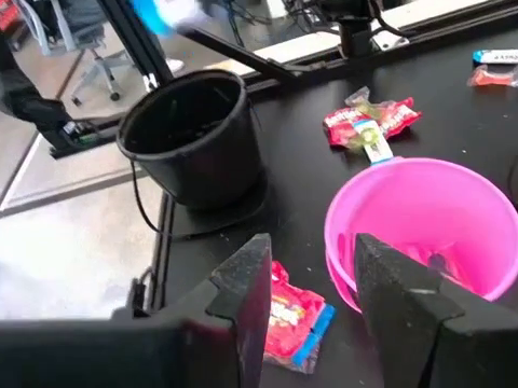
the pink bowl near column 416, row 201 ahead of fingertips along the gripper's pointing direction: 8.7 in
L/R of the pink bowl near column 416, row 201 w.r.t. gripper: right
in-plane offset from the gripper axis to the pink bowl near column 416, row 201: right 4.8 in / down 2.9 in
